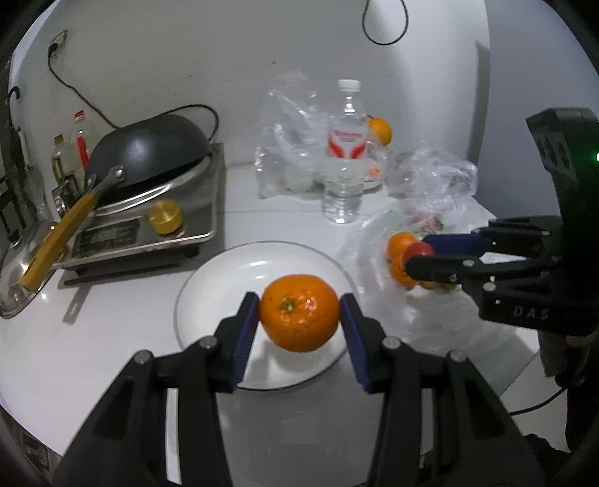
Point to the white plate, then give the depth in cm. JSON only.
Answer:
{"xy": [209, 277], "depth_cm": 24.3}

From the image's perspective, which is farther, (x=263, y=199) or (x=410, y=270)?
(x=263, y=199)

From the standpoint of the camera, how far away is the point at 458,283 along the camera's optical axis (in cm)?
11.4

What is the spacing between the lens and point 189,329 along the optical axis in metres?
0.187

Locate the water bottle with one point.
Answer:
(346, 157)

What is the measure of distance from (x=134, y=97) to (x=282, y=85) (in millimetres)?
438

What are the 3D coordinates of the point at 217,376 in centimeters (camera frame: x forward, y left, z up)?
(6.3, 2.7, -4.4)

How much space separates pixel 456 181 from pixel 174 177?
47.2 centimetres

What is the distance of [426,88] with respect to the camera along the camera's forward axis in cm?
57.5

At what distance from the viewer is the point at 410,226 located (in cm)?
33.3

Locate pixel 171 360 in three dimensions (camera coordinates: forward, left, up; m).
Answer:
(0.067, 0.047, -0.044)

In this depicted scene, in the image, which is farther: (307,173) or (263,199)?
(263,199)

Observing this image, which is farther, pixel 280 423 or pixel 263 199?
pixel 263 199

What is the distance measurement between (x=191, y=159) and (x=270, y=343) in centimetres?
34.3

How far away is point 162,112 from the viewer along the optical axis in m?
0.479

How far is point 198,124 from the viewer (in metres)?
0.533

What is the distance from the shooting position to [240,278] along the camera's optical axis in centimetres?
25.9

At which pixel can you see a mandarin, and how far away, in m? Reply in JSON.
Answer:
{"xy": [299, 312], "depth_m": 0.105}

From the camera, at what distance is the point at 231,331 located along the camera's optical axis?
8.6cm

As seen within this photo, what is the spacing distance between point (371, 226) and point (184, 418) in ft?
0.944
